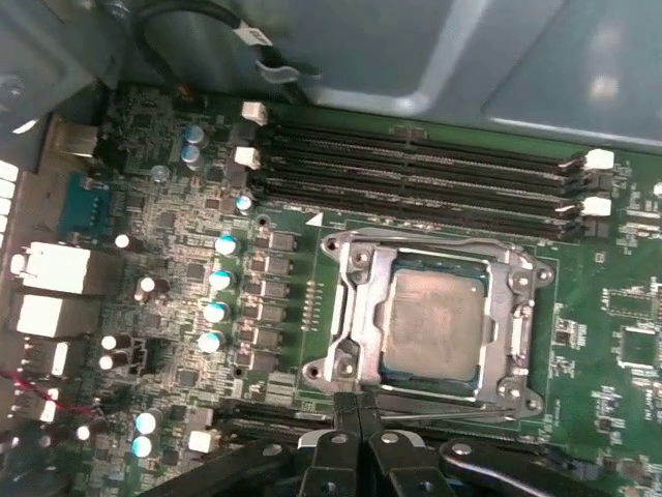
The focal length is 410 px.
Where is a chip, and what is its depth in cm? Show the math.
Pixel: (434, 322)
Endpoints: (427, 378), (435, 271)
Size in the image = √((435 − 427)² + (378 − 271)²) = 107 px
Real size ≈ 4.4 cm
Depth = focal length × real size / size in the image = 410 × 4.4 / 107 = 16.9 cm
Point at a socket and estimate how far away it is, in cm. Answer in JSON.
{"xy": [357, 272], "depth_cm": 17.8}
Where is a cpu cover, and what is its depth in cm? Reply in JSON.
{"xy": [357, 311], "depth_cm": 17.3}
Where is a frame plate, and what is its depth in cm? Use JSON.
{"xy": [515, 326], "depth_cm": 17.3}
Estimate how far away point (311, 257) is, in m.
0.181
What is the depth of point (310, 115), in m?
0.189
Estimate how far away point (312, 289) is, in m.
0.179
